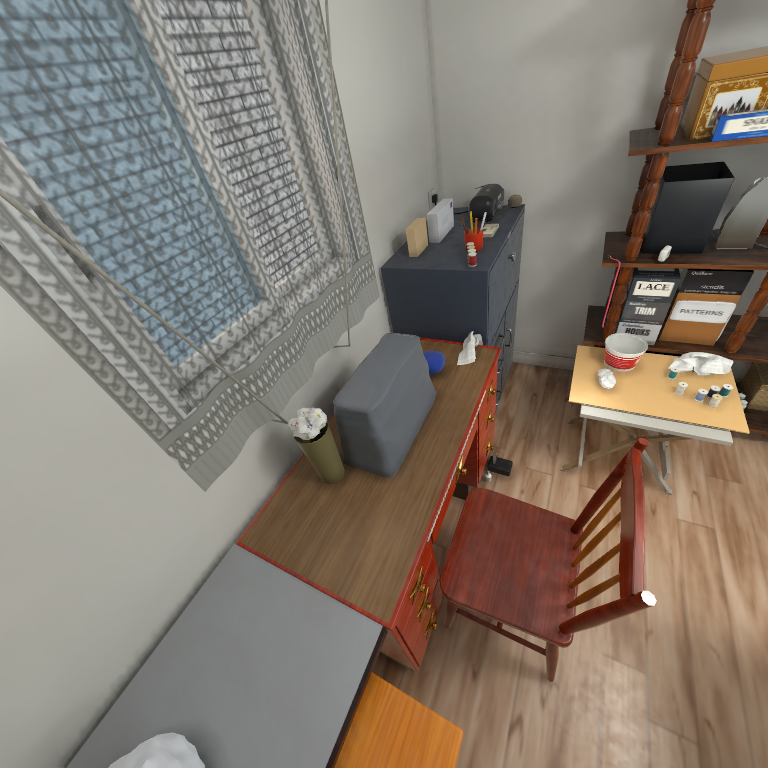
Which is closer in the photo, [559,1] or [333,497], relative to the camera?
[333,497]

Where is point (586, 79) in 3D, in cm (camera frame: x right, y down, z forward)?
(83.0, -124.8, 140.7)

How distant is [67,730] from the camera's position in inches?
28.59

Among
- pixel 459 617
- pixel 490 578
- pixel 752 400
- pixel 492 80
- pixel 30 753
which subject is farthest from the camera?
pixel 752 400

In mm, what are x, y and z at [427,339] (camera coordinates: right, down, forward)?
(199, -204, 1573)

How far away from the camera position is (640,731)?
43.05 inches

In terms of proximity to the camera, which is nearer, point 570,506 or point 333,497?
point 333,497

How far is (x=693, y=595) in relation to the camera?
1.319 metres

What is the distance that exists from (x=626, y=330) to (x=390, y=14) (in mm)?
1618

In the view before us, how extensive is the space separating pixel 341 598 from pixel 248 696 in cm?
25.6

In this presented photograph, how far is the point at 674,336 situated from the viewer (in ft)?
5.204

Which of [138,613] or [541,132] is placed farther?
[541,132]

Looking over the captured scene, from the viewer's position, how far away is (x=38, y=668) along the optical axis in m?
0.661

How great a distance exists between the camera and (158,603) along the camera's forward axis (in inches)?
33.88

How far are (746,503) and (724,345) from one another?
707 millimetres

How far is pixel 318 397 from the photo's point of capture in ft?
4.248

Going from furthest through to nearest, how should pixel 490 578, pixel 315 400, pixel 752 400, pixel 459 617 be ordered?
1. pixel 752 400
2. pixel 459 617
3. pixel 315 400
4. pixel 490 578

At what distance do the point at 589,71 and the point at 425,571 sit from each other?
1.980m

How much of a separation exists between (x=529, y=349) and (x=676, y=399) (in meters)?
1.037

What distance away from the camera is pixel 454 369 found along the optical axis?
4.548 ft

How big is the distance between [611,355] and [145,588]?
1842mm

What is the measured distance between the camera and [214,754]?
2.206ft

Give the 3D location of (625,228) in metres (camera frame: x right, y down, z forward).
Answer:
(1.180, -0.760, 1.678)
